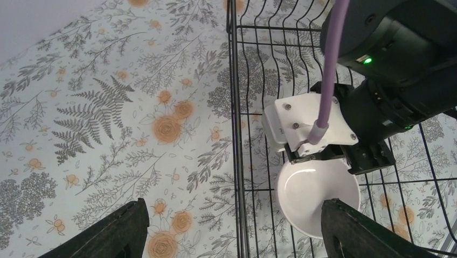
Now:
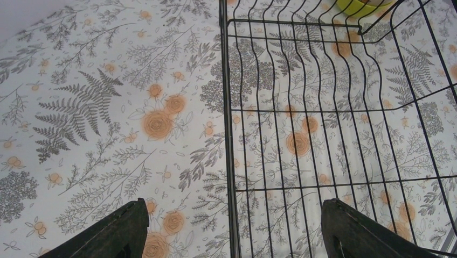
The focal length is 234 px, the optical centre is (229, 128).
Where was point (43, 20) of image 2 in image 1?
[60, 30]
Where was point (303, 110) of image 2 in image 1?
hidden
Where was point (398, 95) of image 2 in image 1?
hidden
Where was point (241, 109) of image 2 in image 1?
[246, 115]
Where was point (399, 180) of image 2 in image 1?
[398, 184]
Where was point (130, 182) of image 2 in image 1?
[141, 183]
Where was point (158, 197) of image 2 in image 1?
[167, 198]
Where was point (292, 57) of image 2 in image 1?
[295, 64]
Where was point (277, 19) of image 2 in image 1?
[282, 26]
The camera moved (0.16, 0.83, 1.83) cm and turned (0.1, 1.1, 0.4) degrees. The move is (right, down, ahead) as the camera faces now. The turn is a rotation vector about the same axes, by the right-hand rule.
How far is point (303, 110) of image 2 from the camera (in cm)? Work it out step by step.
Match in image 1: hidden, so can't triangulate
Estimated depth ≈ 39.2 cm
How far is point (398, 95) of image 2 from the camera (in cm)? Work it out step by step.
Match in image 1: hidden, so can't triangulate
Estimated depth ≈ 42.8 cm
